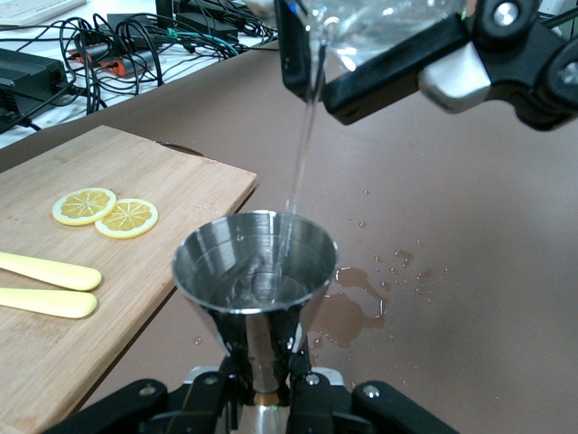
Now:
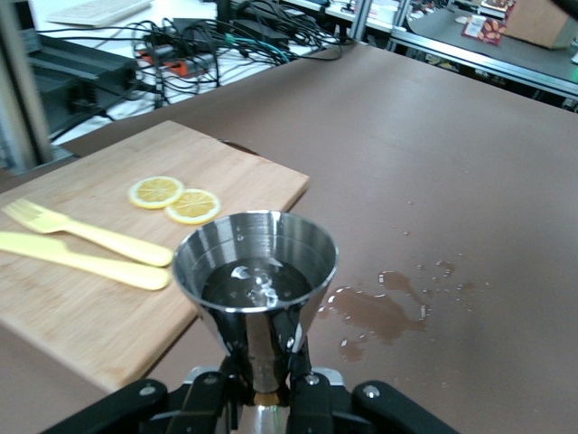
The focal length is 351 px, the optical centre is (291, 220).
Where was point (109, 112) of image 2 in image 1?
[35, 121]
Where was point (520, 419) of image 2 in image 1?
[482, 409]
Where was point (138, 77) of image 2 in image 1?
[69, 80]
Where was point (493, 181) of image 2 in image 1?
[449, 162]
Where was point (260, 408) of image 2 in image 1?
moved
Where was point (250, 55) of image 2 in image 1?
[196, 50]
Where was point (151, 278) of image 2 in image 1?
[76, 305]
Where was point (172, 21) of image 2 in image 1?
[104, 17]
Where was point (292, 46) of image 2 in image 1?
[241, 38]
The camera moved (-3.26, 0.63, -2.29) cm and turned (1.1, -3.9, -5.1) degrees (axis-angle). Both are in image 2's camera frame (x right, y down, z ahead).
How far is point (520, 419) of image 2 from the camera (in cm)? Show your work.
Match in image 1: (482, 409)
Lens distortion: small
Without the rotation = (482, 409) rotated by (-1.1, 3.9, 5.1) degrees = (497, 444)
Parallax in y = 444 − 419 = 25 px
Pixels from centre = 444 − 220 = 224 px
Depth = (focal length × move down − pixels from centre × move ahead) ÷ parallax = (351 × 0.63 − 224 × (-2.29)) ÷ 25 = (221.13 − (-512.96)) ÷ 25 = 734.09 ÷ 25 = 29.4 cm
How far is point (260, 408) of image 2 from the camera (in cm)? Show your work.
Match in image 1: it moved, so can't triangulate
Depth by eye ≈ 12.9 cm
